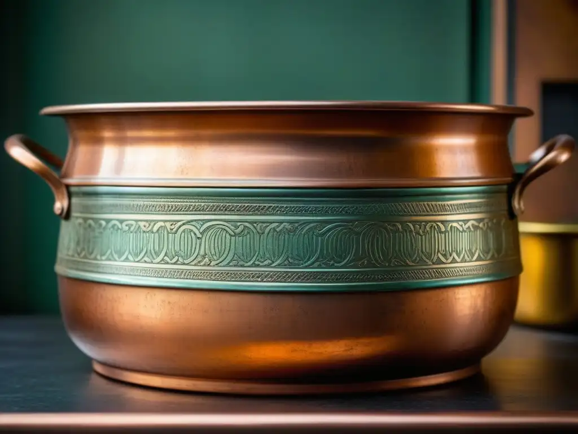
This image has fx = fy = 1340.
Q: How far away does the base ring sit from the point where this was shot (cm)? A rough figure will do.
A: Depth: 88 centimetres.
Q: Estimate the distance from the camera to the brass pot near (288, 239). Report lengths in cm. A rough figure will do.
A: Roughly 85 centimetres.
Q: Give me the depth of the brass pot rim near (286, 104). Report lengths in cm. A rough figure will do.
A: Its depth is about 83 centimetres.
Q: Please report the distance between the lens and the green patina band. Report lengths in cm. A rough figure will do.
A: Around 85 centimetres.
